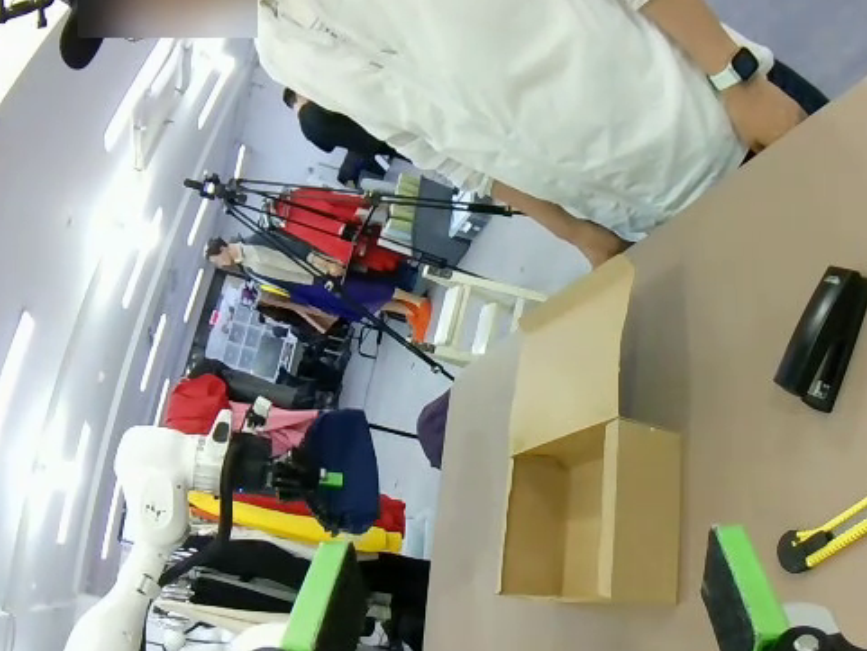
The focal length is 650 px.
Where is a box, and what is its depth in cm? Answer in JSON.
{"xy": [570, 543], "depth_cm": 82.1}
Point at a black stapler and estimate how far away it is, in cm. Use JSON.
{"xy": [812, 372], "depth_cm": 49.6}
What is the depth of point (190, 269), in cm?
565.2
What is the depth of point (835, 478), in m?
0.485
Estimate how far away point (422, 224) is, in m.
4.145
